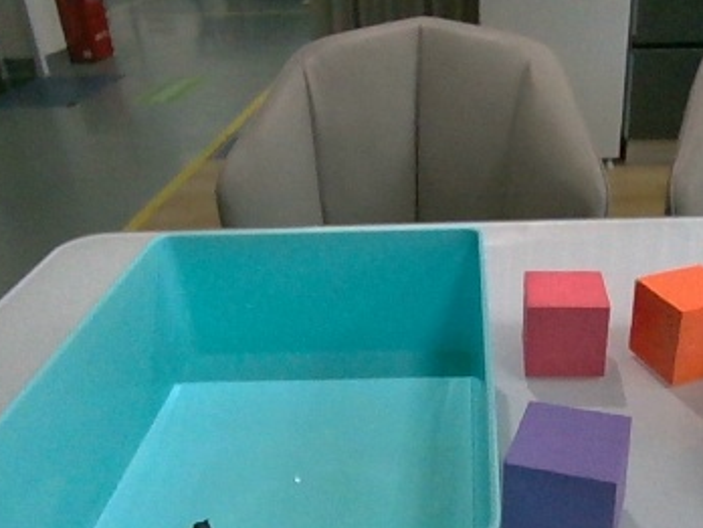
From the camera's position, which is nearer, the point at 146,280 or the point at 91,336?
the point at 91,336

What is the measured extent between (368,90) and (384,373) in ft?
1.891

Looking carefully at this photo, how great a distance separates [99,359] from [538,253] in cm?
44.8

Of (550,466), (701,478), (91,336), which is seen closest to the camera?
(550,466)

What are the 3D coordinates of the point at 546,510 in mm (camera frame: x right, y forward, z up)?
(100, 398, -127)

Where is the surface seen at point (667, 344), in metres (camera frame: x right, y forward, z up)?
(0.223, 0.545, -0.056)

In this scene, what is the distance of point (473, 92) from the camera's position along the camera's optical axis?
3.463 feet

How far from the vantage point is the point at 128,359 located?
54.6 cm

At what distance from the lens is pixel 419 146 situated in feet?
3.591

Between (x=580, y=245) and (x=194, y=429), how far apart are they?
43.7cm

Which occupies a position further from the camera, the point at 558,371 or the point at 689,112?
the point at 689,112

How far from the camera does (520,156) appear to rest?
3.306 feet

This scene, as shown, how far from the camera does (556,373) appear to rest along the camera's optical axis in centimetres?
57.4

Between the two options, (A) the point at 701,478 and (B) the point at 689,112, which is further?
(B) the point at 689,112

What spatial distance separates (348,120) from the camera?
1094mm

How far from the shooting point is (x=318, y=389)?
1.950 feet

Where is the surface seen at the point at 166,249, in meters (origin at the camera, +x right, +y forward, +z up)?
(-0.133, 0.613, 0.009)

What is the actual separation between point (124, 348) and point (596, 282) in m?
0.331

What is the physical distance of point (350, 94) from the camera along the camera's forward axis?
1.092 metres

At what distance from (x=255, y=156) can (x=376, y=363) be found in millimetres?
505

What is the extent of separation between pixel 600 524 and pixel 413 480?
0.135 meters

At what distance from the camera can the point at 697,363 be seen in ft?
1.790

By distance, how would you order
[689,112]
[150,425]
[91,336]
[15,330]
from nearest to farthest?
1. [91,336]
2. [150,425]
3. [15,330]
4. [689,112]
